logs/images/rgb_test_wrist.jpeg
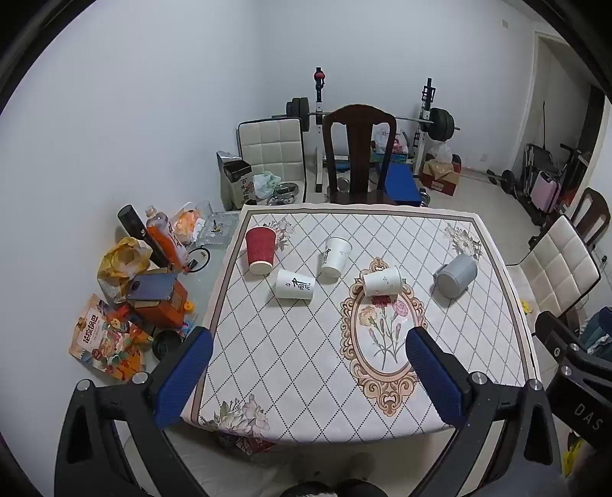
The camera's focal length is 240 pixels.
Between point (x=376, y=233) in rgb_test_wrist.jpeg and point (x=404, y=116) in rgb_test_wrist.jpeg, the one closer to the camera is point (x=376, y=233) in rgb_test_wrist.jpeg.
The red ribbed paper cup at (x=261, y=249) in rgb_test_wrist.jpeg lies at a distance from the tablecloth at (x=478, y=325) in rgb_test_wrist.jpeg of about 60.7 cm.
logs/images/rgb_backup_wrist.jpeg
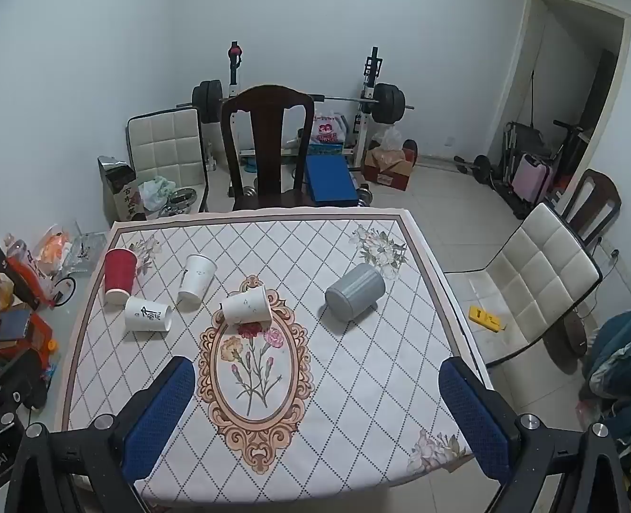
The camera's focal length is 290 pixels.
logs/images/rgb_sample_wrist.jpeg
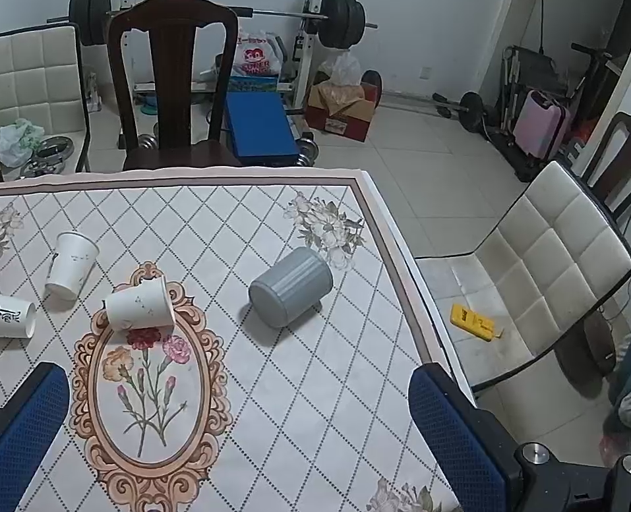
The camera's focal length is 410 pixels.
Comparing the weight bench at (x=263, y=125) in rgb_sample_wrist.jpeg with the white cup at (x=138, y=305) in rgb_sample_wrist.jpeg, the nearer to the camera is the white cup.
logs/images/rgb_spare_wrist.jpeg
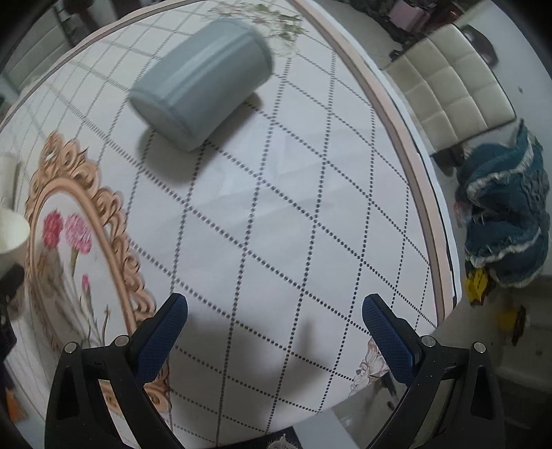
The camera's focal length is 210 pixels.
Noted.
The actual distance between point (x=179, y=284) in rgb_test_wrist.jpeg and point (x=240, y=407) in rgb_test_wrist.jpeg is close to 35.5 cm.
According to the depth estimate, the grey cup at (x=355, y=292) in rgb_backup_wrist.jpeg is 54.2 cm from the camera.
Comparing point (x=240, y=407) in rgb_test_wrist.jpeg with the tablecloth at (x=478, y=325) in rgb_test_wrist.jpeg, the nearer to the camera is point (x=240, y=407) in rgb_test_wrist.jpeg.
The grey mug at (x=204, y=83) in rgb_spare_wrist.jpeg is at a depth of 10.8 cm.
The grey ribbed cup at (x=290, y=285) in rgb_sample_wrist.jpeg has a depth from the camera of 55.0 cm.
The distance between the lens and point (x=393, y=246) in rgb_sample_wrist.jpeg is 75.5 cm.
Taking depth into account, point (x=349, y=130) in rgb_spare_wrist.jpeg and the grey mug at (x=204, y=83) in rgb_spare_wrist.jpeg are 15.8 cm apart.
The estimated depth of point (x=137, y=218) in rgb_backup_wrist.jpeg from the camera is 112.5 cm.
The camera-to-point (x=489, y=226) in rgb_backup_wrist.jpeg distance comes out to 207.9 cm.
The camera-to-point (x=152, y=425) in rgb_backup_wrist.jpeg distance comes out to 6.8 cm.
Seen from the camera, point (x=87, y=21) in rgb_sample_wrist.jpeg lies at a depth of 144.5 cm.
